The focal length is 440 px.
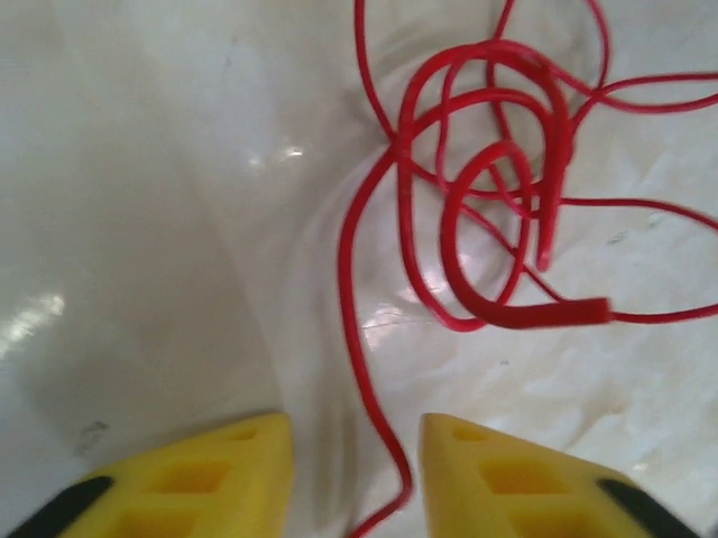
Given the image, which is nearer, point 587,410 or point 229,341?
point 229,341

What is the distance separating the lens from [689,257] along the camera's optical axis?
13.8 cm

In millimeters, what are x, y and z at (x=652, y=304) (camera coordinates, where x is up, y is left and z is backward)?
(-10, -92, -134)

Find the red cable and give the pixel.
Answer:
(527, 316)

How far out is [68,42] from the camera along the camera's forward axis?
0.232ft

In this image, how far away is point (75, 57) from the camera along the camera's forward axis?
7.1 centimetres

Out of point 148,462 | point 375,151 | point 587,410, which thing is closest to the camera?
point 148,462

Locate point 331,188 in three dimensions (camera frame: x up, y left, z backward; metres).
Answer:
(0.017, 0.004, -0.091)

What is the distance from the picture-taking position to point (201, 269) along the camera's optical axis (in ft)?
0.272

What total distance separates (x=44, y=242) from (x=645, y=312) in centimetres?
15.4

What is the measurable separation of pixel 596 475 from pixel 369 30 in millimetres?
90

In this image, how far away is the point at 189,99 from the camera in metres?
0.079

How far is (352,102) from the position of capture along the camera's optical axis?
3.56 inches

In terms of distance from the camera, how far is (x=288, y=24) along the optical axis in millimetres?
84

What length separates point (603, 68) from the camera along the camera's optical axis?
0.375 feet

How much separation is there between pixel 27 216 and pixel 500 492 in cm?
9.0

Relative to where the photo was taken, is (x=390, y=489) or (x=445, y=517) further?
(x=390, y=489)

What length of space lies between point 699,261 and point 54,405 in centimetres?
17.8
